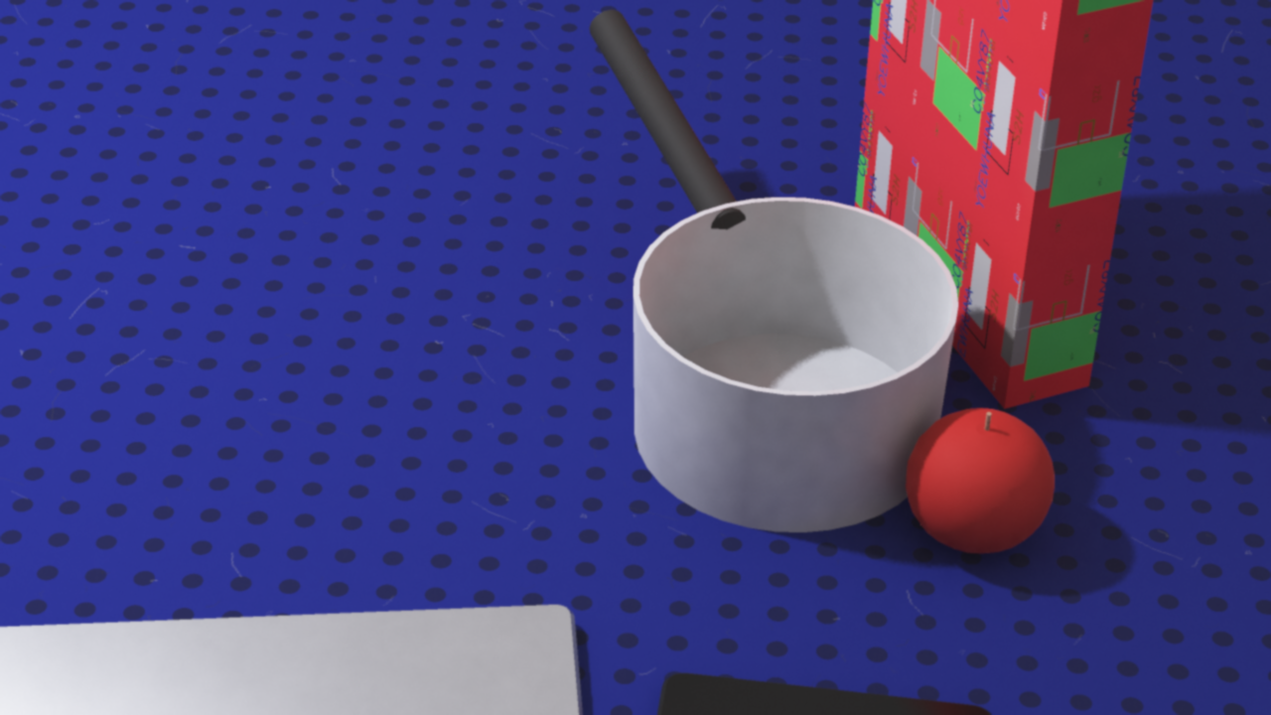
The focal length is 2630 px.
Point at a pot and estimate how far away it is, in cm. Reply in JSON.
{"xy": [778, 331], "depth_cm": 149.4}
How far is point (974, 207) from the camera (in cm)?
142.9
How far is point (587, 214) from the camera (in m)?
1.588
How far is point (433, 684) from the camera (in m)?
1.265
